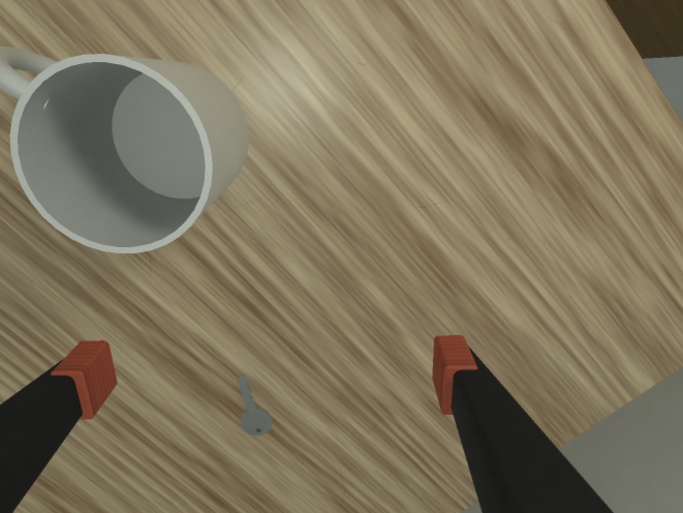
deeper object, the mug at x=120, y=144 vs the key at x=252, y=412: key
the spot at pixel x=603, y=484 depth value (m): 0.49
true distance the key at x=252, y=412 to the spot at pixel x=407, y=441 (m): 0.12
the spot at pixel x=366, y=242 depth value (m): 0.32
measured depth of the spot at pixel x=99, y=12 (m): 0.27
